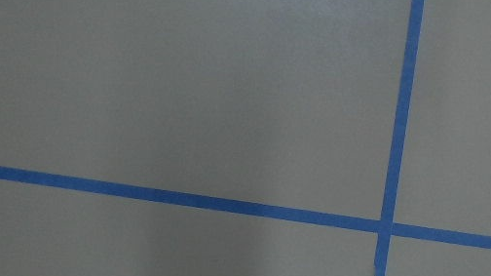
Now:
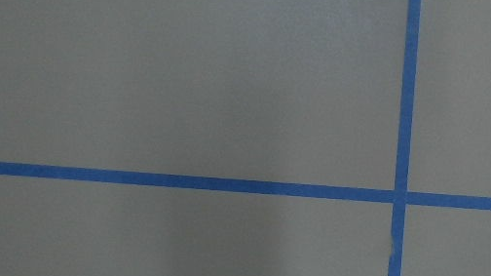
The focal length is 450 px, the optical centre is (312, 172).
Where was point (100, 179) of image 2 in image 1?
[86, 189]
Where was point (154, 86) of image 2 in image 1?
[147, 99]
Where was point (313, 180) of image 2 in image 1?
[300, 205]
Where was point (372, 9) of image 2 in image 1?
[371, 39]
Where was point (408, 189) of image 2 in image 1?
[394, 220]
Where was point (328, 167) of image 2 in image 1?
[316, 193]
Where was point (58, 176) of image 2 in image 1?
[43, 182]
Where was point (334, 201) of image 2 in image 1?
[320, 227]
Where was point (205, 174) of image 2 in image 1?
[192, 191]
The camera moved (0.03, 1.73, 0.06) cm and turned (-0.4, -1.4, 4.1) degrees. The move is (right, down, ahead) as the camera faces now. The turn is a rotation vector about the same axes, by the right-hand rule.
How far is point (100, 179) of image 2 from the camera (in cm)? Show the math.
Match in image 1: (86, 189)
Lens distortion: small
Corrected for the turn = (86, 189) rotated by (0.4, 1.4, -4.1) degrees = (101, 201)
Disparity in y = 201 - 179 = 22 px
Pixels from centre = 201 - 172 = 29 px
Depth = (focal length · move down - pixels from centre · move ahead) / disparity = (450 · 1.73 - 29 · 0.06) / 22 = (778.5 - 1.74) / 22 = 776.76 / 22 = 35.3 cm
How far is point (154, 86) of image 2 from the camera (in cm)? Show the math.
Match in image 1: (147, 99)
Lens distortion: small
Corrected for the turn = (147, 99) rotated by (0.4, 1.4, -4.1) degrees = (154, 108)
Disparity in y = 108 - 86 = 22 px
Pixels from centre = 108 - 172 = -64 px
Depth = (focal length · move down - pixels from centre · move ahead) / disparity = (450 · 1.73 - (-64) · 0.06) / 22 = (778.5 - (-3.84)) / 22 = 782.34 / 22 = 35.6 cm
